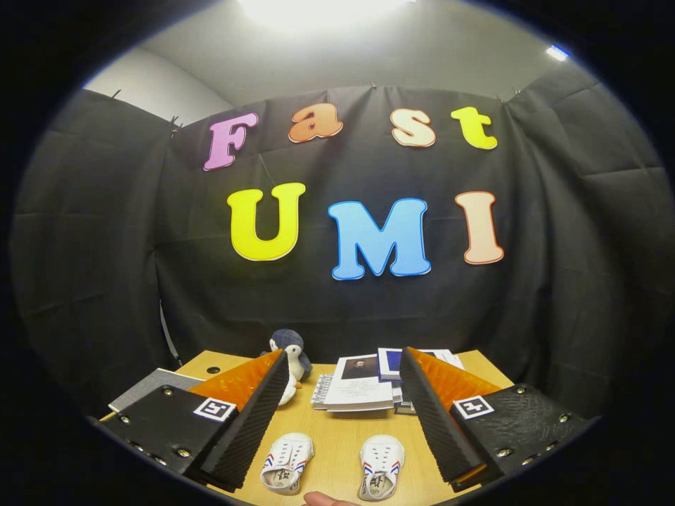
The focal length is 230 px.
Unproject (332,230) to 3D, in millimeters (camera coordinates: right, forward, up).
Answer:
(-16, 762, 86)

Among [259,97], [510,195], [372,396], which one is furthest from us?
[259,97]

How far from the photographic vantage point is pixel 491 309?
69.7 centimetres

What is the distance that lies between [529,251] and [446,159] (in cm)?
50.8

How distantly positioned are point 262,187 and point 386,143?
502mm

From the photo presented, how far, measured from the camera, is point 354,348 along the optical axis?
0.757 meters

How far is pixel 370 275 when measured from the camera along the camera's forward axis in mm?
746

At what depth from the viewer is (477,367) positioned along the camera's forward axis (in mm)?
571

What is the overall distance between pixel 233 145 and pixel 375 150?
0.610 meters

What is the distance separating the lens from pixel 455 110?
27.14 inches

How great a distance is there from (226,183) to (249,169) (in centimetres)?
12.2

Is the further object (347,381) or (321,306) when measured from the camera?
(321,306)

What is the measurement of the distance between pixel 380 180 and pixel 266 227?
0.446m

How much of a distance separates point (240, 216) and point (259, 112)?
0.587 metres

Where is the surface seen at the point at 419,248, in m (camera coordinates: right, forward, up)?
(0.271, 0.719, 0.018)

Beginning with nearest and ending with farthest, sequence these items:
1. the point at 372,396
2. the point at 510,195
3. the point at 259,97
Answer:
the point at 372,396
the point at 510,195
the point at 259,97

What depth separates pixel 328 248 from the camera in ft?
2.506

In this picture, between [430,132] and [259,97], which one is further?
[259,97]

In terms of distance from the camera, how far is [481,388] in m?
0.072

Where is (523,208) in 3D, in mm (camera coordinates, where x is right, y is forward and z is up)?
(709, 630, 201)

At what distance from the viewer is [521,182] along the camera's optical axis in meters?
0.628

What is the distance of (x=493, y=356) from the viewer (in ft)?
2.264
